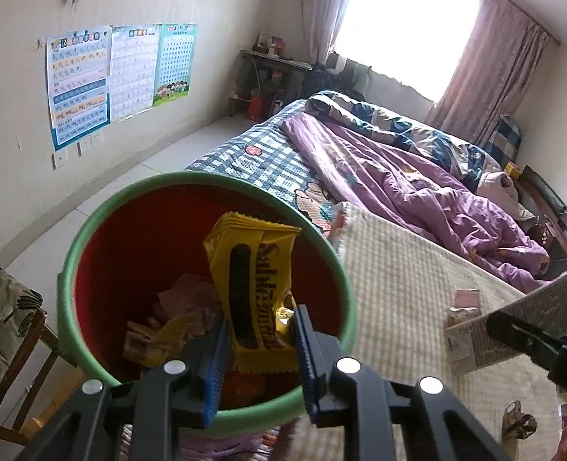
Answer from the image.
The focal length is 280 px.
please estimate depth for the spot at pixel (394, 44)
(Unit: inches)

84.5 in.

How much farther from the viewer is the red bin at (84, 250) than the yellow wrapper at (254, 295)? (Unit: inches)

3.1 in.

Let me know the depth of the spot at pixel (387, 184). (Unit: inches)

46.7 in.

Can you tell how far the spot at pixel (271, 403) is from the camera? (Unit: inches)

5.1 in.

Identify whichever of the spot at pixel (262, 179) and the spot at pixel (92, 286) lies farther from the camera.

The spot at pixel (262, 179).

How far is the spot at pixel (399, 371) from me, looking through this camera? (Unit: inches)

9.4 in.

